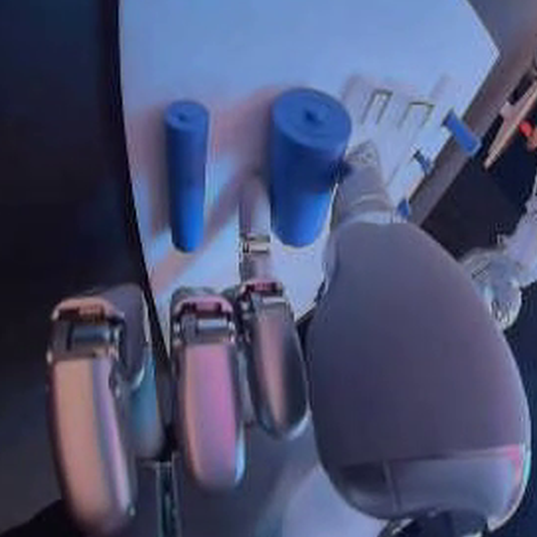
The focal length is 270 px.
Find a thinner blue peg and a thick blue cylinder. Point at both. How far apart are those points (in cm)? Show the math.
Thinner blue peg: at (188, 172), depth ≈ 8.0 cm
Thick blue cylinder: at (305, 162), depth ≈ 10.5 cm
Gap across the image ≈ 3.9 cm
Depth gap = 10.5 - 8.0 = 2.5 cm
Total distance = √(gap across the image² + depth gap²) = √(3.9² + 2.5²) = 4.6 cm
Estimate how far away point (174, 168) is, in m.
0.078
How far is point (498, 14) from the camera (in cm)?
17.8
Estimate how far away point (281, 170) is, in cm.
11.2
